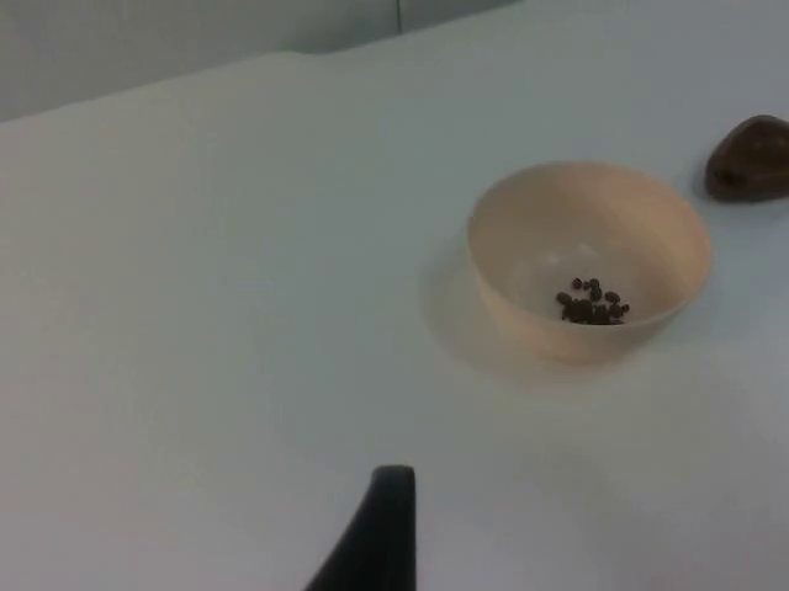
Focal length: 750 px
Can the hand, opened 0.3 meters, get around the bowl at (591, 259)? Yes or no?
Yes

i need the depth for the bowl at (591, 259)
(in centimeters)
53.3 centimeters, roughly.

